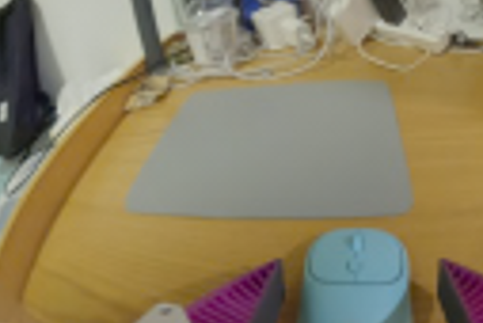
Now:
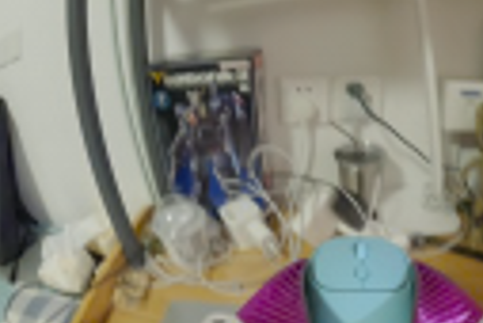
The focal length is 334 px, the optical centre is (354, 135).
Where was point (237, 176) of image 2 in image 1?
out of view
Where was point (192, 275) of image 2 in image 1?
[218, 68]
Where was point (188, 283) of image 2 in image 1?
[213, 75]
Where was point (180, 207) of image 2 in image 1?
[212, 5]
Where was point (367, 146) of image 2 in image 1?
out of view
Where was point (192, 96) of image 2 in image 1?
out of view
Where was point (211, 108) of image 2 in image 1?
out of view
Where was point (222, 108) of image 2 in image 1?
out of view
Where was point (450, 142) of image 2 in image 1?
out of view
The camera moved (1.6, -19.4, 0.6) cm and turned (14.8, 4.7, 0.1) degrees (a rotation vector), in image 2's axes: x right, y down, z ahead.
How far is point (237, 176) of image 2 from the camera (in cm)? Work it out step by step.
In image 1: out of view, so can't triangulate
Estimated depth ≈ 54.8 cm
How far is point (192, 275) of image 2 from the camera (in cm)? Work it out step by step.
In image 1: (218, 68)
Lens distortion: too large to triangulate
Estimated depth ≈ 44.0 cm
